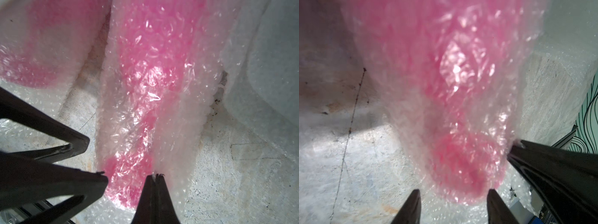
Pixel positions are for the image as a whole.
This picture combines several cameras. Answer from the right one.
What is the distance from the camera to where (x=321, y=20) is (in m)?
0.08

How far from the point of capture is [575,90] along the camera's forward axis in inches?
14.72

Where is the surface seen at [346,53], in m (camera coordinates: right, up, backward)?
(-0.064, 0.034, -0.093)

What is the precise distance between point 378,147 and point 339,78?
0.193 ft

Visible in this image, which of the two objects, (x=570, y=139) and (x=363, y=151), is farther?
(x=570, y=139)

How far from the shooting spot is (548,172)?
0.10 meters

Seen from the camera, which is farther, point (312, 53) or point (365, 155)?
point (365, 155)

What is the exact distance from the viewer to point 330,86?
9.5 cm

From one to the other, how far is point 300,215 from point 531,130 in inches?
13.66

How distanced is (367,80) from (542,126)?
14.23 inches

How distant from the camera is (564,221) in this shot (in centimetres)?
10.3

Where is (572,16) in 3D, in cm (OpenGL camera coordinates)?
(19.8, 14.3, -22.3)

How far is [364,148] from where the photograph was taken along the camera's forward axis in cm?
12.1

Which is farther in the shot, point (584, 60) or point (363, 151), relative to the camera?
point (584, 60)

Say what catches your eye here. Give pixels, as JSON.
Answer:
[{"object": "pink goblet", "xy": [462, 170]}]

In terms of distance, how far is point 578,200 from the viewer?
0.08 meters

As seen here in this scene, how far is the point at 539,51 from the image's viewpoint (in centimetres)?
20.9

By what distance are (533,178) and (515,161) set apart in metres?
0.02
